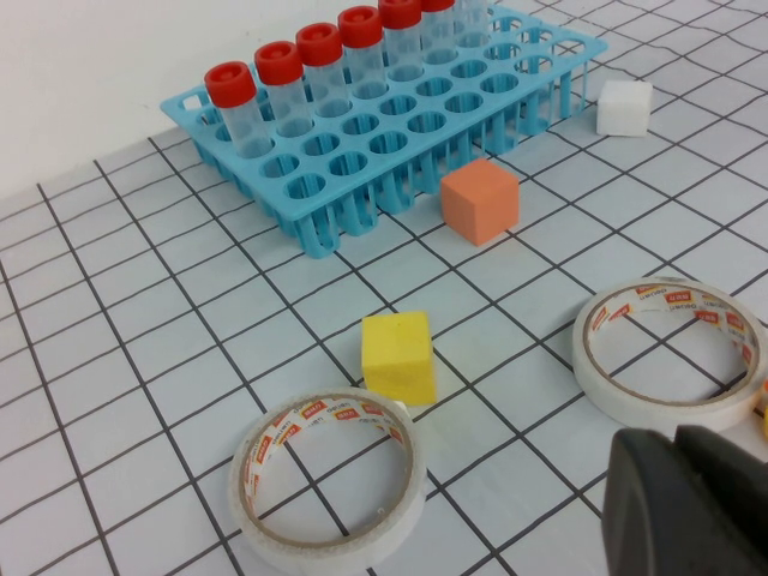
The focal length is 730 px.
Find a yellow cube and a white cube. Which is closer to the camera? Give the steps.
Yellow cube: pixel (399, 369), depth ≈ 35.6 cm
White cube: pixel (625, 101), depth ≈ 51.6 cm
Depths: 35.6 < 51.6
Answer: yellow cube
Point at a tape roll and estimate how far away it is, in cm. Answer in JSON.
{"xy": [342, 557], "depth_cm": 30.6}
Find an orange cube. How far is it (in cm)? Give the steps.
Location: (481, 192)
Edges: (444, 219), (517, 183)
Apparent span = √((517 - 444)² + (219 - 183)²) = 81 px
Physical span ≈ 5.4 cm
Distance from the camera = focal length × physical span / apparent span = 730 × 5.4 / 81 = 48.7 cm
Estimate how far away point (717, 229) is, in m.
0.443
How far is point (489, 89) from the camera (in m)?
0.527
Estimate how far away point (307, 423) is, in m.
0.374
